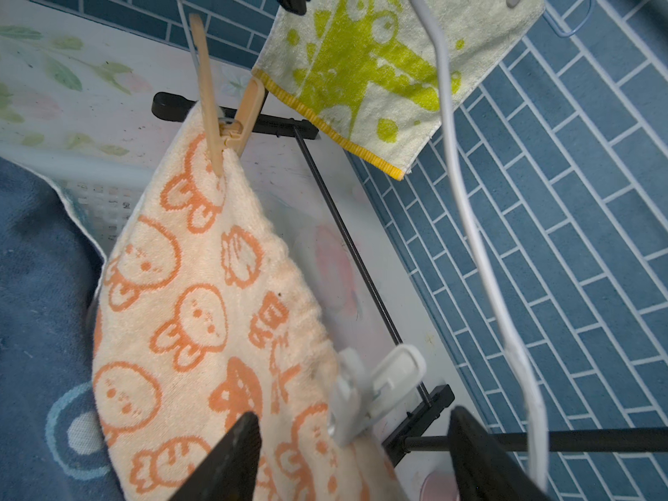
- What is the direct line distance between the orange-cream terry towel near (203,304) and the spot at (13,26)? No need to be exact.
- 478 mm
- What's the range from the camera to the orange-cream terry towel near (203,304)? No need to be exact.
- 218 mm
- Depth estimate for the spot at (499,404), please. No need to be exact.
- 539 mm
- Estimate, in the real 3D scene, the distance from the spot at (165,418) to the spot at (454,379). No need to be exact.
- 524 mm
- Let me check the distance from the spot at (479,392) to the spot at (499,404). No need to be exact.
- 41 mm
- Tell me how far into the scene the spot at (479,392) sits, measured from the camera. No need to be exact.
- 569 mm
